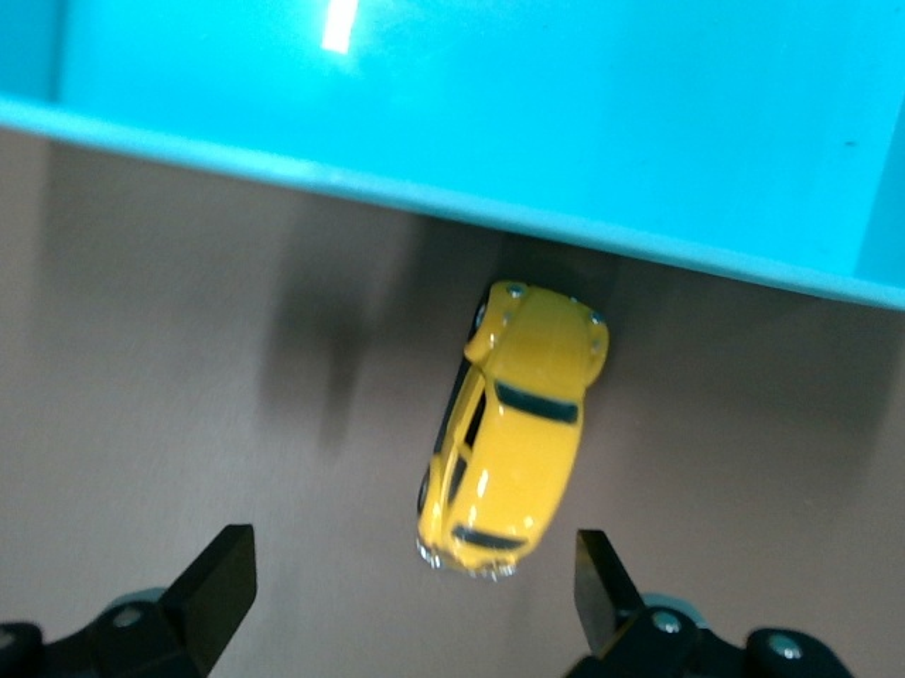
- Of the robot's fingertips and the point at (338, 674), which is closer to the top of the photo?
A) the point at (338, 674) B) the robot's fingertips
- B
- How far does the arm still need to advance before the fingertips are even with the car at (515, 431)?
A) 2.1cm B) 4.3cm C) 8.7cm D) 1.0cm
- A
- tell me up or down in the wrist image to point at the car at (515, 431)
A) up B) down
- A
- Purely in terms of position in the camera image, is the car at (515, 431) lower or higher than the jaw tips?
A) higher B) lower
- A
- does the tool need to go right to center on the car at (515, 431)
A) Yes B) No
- A
